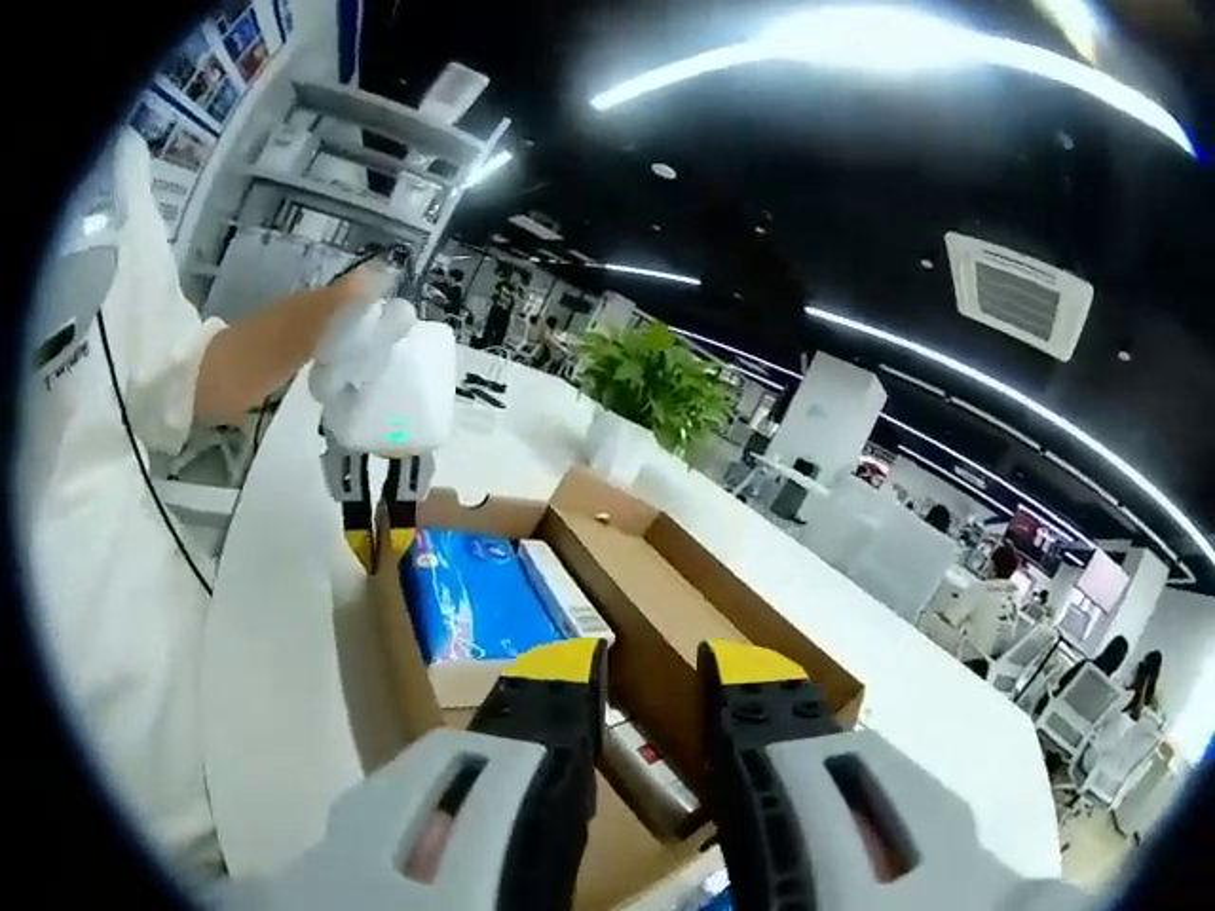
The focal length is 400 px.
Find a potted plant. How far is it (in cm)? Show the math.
Position in the image: (659, 393)
Edges: (600, 410), (731, 389)
Size in the image = √((731 − 600)² + (410 − 389)²) = 133 px
True size ≈ 27.0 cm
Depth = focal length × true size / size in the image = 400 × 27.0 / 133 = 81.2 cm
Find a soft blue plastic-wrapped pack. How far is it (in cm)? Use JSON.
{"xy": [469, 596], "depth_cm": 23.3}
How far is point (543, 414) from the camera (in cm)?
107.5
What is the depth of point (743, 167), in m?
2.16
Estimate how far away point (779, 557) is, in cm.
84.7
